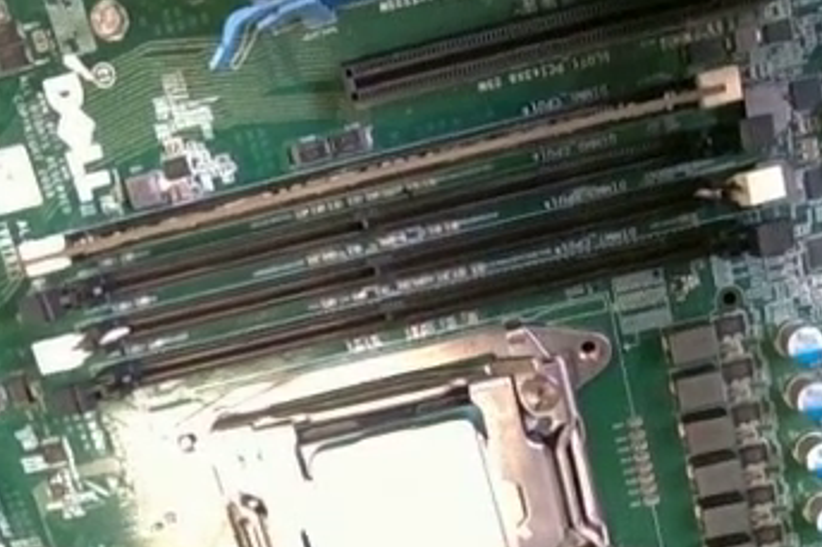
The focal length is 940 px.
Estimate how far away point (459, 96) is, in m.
0.20
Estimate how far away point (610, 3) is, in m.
0.18
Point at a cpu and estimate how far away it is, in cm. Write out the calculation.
Position in the image: (400, 512)
Opposite edges: (314, 546), (494, 498)
Apparent size = √((494 - 314)² + (546 - 498)²) = 186 px
Physical size ≈ 4.3 cm
Depth = focal length × physical size / apparent size = 940 × 4.3 / 186 = 21.7 cm
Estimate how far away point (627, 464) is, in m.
0.21
